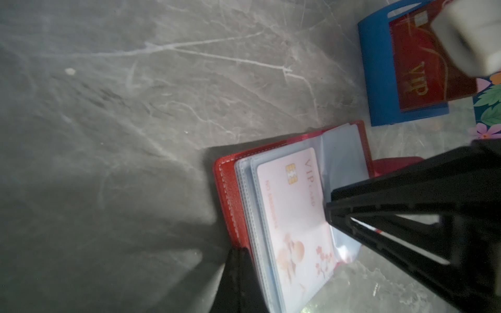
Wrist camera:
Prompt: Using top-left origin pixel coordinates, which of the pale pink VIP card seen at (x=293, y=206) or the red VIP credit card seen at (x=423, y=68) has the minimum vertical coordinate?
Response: the red VIP credit card

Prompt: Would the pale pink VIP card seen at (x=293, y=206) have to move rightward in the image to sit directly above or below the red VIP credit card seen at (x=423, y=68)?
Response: yes

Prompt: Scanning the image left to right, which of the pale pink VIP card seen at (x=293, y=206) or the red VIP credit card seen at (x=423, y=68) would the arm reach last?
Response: the red VIP credit card

